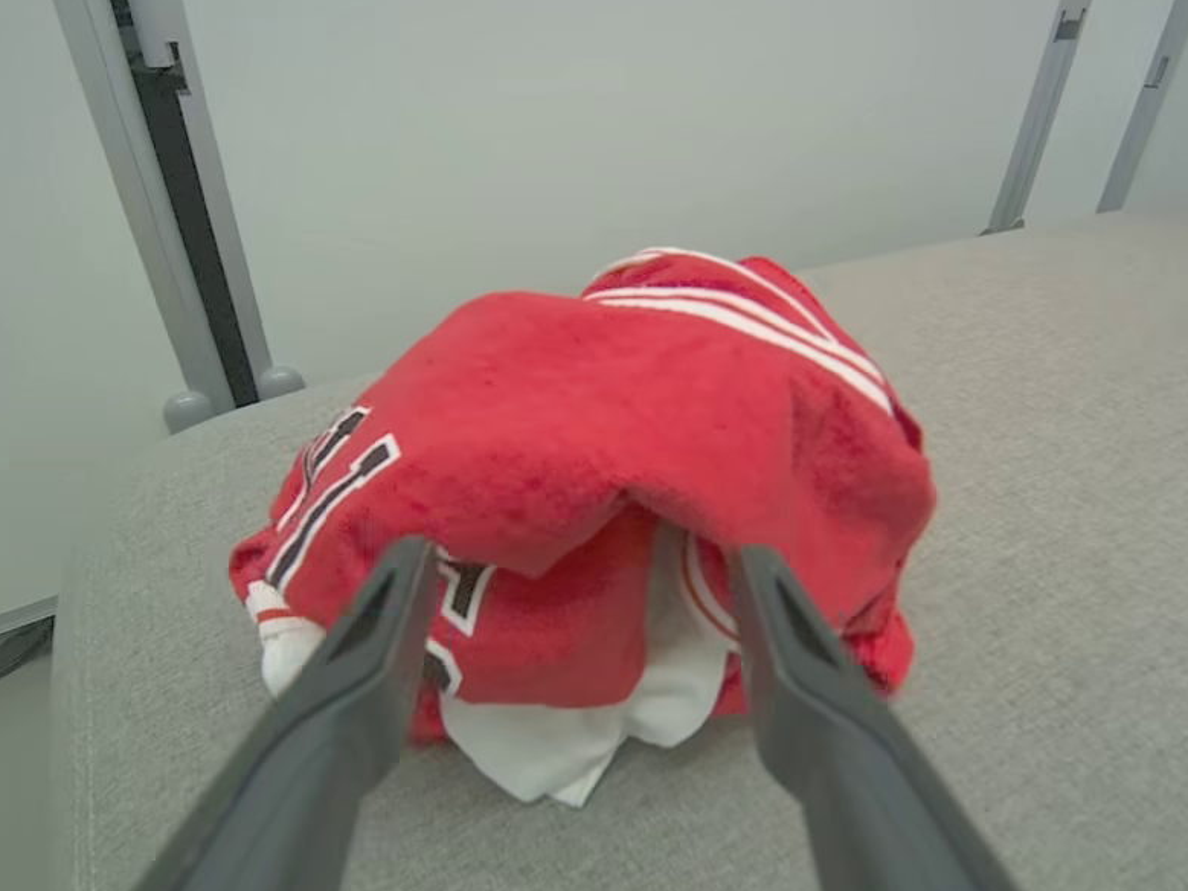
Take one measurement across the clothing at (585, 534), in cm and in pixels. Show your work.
True size ~ 12.5 cm
Edges: (499, 293), (660, 746)
Size in pixels = sqrt((660 - 499)**2 + (746 - 293)**2) = 481 px
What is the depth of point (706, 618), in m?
0.183
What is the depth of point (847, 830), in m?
0.068
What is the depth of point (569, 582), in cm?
16.3
